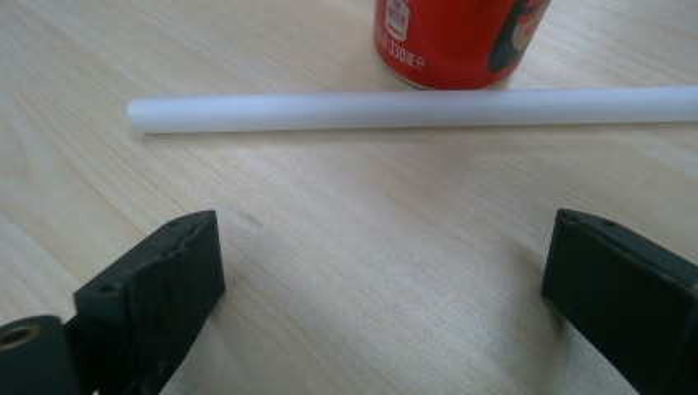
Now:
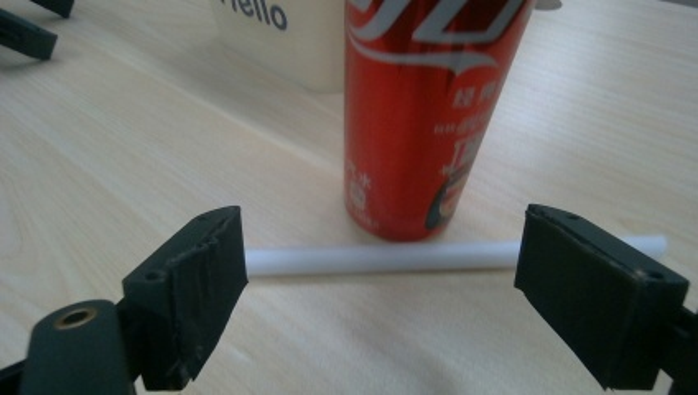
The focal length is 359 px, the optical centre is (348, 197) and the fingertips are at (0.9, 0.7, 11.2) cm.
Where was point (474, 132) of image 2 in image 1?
out of view
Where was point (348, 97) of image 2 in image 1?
out of view
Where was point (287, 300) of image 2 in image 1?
[301, 160]
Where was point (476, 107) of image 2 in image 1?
out of view
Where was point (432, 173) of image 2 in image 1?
out of view
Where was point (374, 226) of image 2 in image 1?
[417, 64]
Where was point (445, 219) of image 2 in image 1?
[516, 57]
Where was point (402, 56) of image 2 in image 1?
out of view
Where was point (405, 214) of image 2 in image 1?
[461, 51]
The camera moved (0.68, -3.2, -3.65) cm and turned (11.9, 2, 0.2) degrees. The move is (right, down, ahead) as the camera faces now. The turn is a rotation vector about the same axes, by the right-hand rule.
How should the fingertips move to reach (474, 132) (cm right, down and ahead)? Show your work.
Match in image 1: out of view, so can't triangulate
Depth by eye ≈ 13.3 cm
Right of the camera = (x − centre x) × depth ÷ focal length = (474 − 348) × 13.3 ÷ 359 = 4.7 cm
Down from the camera = (y − centre y) × depth ÷ focal length = (132 − 197) × 13.3 ÷ 359 = -2.4 cm
From the fingertips = (right, down, depth) − fingertips = (4.7, -2.4, 13.3) − (0.9, 0.7, 11.2) = (3.8, -3.1, 2.1) cm
Between the fingers? no
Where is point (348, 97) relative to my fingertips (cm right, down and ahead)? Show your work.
Match in image 1: out of view, so can't triangulate
Depth by eye ≈ 13.6 cm
Right of the camera = (x − centre x) × depth ÷ focal length = (348 − 348) × 13.6 ÷ 359 = 0.0 cm
Down from the camera = (y − centre y) × depth ÷ focal length = (97 − 197) × 13.6 ÷ 359 = -3.8 cm
From the fingertips = (right, down, depth) − fingertips = (0.0, -3.8, 13.6) − (0.9, 0.7, 11.2) = (-0.9, -4.5, 2.4) cm
Between the fingers? no
